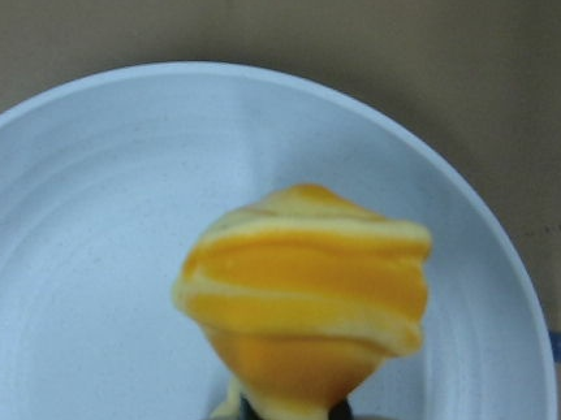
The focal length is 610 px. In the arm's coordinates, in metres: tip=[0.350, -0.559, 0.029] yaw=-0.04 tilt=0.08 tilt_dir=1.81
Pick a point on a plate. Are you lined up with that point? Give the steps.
Plate: at (18, 342)
Going straight down, the gripper lands at: (286, 390)
Offset right in the image ≈ -0.084 m
Offset up in the image ≈ 0.005 m
Image right, in the arm's axes = (cos(yaw), sin(yaw)) = (cos(-0.04), sin(-0.04)) = (0.999, -0.040)
Image up, in the arm's axes = (-sin(yaw), cos(yaw)) = (0.040, 0.999)
Move = offset right · image right + offset up · image up = -0.084 · (0.999, -0.040) + 0.005 · (0.040, 0.999) = (-0.084, 0.008) m
Goal = tip + move = (0.350, -0.559) + (-0.084, 0.008) = (0.266, -0.551) m
Distance to move = √((-0.084)² + 0.008²) = 0.084 m
Lined up (within 0.02 m)? 0.084 ≥ 0.02, so no
